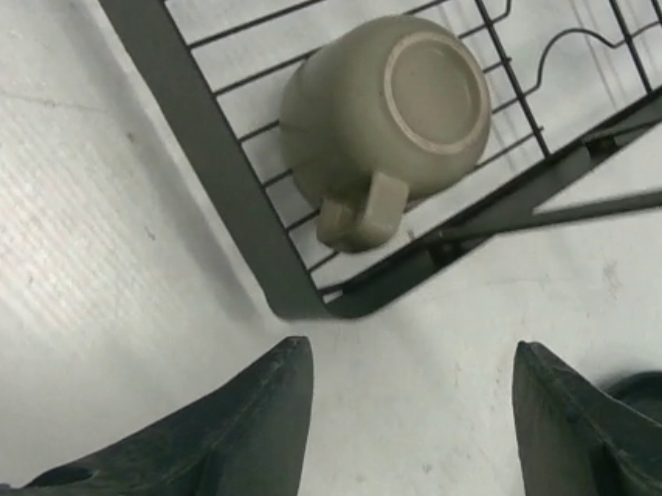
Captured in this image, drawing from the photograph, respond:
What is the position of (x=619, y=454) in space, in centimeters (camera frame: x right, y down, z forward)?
(3.5, 2.5, 7.6)

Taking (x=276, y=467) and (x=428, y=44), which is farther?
(x=428, y=44)

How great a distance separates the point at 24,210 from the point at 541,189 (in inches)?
7.54

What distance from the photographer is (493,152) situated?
1.056 ft

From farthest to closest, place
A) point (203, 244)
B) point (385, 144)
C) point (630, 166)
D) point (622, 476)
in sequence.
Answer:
point (630, 166), point (203, 244), point (385, 144), point (622, 476)

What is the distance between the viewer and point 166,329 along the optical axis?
25.1 centimetres

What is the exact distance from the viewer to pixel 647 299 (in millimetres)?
367

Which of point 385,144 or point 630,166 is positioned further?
point 630,166

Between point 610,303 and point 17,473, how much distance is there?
28.5 cm

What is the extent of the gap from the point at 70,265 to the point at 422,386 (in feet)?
0.491

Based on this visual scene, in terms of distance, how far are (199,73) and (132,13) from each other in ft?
0.117

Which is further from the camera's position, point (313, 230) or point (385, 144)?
point (313, 230)

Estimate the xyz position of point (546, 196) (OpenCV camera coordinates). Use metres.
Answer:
(0.088, -0.021, 0.265)

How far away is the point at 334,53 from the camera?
22.4 cm

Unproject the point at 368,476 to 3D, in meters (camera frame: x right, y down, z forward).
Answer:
(0.016, 0.096, 0.280)

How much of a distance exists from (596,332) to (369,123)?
0.207 m

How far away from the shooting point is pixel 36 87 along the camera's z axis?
0.239 metres

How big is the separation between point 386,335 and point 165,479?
22.1 centimetres

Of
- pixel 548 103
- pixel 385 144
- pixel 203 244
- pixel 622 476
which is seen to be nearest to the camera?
pixel 622 476

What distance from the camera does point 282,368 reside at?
12.1cm

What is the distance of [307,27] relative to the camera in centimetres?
27.9

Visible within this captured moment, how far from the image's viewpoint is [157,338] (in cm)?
24.9

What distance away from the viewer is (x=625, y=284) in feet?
1.182
